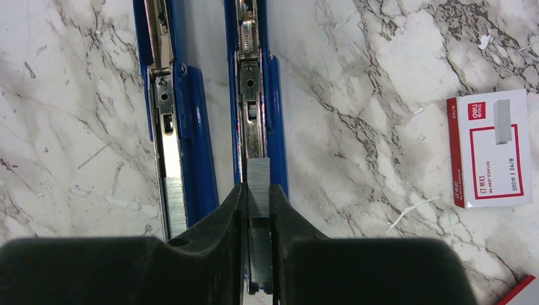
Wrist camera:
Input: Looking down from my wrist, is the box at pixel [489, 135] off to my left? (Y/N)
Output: N.
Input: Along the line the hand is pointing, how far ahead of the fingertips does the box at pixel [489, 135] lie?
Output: 3.1 centimeters.
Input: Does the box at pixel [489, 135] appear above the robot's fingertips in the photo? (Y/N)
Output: Y.
